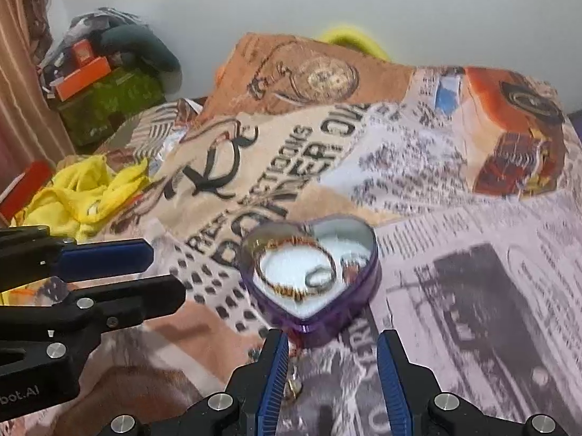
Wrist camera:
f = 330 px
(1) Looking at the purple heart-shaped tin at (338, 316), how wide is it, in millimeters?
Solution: Around 93 mm
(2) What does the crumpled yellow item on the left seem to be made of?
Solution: Fabric
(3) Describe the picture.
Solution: A purple heart-shaped container holding jewelry sits on a patterned, newspaper-print cloth, with black and blue gripper fingers in the foreground and a yellow cloth to the left.
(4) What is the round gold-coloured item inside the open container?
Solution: A bangle or bracelet
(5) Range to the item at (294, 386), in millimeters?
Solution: Around 185 mm
